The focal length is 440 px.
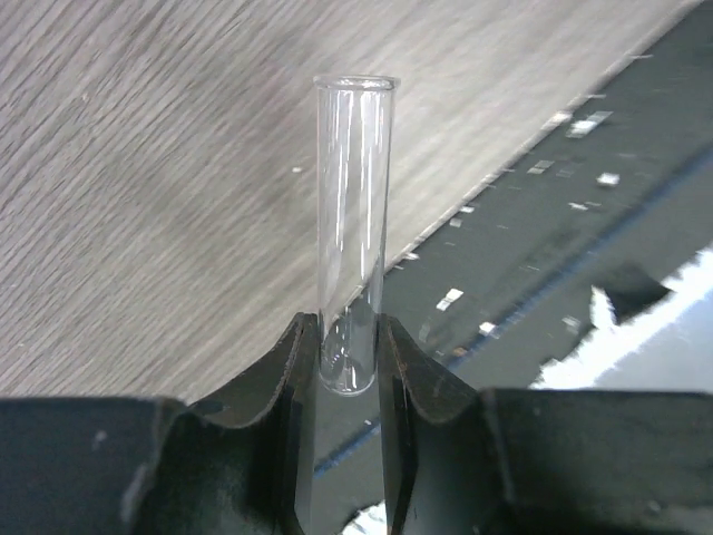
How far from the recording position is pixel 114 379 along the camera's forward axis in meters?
0.19

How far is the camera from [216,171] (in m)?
0.17

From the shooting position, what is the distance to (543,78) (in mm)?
173

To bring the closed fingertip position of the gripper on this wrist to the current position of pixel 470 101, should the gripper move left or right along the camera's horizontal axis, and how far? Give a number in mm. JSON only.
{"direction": "right", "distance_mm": 48}

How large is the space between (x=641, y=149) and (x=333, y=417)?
18.8cm

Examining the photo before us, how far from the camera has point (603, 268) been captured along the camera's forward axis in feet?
0.69

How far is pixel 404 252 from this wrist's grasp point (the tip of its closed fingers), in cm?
5.4

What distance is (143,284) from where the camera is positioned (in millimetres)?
176

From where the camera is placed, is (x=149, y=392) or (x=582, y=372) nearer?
(x=149, y=392)

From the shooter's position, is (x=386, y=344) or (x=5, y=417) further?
(x=386, y=344)

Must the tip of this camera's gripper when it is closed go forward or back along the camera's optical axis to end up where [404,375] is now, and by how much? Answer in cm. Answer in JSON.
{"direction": "back", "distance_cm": 5.8}

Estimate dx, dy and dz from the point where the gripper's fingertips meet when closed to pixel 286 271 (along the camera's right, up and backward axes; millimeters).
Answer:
(-26, 18, -35)

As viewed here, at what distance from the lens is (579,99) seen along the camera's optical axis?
179 millimetres

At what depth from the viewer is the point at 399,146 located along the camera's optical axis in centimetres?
17.3

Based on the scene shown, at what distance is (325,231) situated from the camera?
127 mm

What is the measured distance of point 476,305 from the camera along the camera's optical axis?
207 mm

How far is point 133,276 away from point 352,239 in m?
0.10

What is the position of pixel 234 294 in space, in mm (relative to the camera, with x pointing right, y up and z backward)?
(-52, -10, -184)

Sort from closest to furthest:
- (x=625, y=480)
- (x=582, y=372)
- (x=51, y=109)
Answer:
(x=625, y=480) < (x=51, y=109) < (x=582, y=372)

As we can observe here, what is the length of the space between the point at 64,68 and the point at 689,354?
0.32 m

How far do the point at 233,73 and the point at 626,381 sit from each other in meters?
0.25

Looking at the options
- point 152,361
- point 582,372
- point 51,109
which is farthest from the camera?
point 582,372

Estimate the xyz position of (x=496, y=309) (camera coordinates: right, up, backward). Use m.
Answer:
(0.066, -0.019, -0.209)

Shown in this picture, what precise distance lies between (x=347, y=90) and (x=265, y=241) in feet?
0.26

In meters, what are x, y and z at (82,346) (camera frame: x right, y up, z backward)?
(-0.115, -0.032, -0.181)

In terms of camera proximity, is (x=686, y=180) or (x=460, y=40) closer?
(x=460, y=40)

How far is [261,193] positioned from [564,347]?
0.17 m
